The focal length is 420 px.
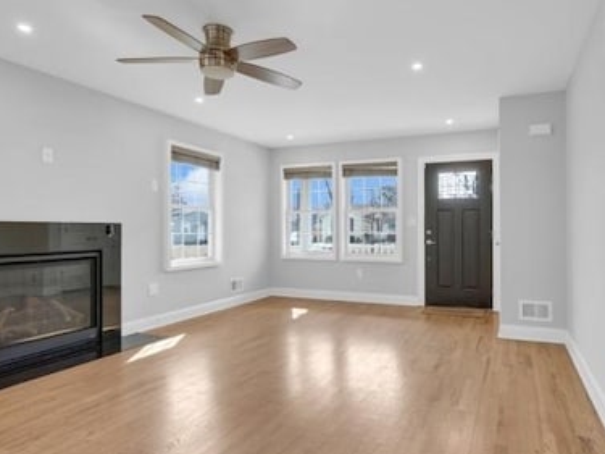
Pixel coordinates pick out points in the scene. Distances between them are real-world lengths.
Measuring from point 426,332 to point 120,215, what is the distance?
11.7ft

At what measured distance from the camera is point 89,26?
3114 millimetres

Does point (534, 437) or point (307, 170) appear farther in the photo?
point (307, 170)

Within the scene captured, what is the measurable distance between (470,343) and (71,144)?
172 inches

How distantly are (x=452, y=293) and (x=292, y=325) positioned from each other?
2.43 metres

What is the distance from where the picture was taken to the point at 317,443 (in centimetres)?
230

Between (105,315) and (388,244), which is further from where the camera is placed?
(388,244)

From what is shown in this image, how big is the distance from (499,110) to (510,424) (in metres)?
3.31

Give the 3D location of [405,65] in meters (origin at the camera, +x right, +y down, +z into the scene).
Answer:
(0.91, -1.40, 3.57)

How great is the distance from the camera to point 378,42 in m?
3.15

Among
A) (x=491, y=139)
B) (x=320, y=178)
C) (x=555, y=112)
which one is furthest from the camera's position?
(x=320, y=178)

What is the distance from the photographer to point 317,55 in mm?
3420

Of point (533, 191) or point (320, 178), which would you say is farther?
point (320, 178)

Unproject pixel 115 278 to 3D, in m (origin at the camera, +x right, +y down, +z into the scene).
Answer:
(-1.90, 0.53, 4.60)

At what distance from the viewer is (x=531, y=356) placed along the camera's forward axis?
3641mm

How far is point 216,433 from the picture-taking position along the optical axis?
97.0 inches

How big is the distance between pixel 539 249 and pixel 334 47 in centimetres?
284

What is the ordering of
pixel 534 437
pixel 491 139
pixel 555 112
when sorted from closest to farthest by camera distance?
1. pixel 534 437
2. pixel 555 112
3. pixel 491 139

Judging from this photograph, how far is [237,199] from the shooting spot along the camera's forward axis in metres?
6.59

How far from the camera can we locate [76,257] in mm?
4317

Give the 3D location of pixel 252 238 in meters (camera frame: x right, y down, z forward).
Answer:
(-0.76, 0.18, 6.94)

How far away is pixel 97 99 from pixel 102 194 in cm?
97

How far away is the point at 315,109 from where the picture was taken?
4927 millimetres
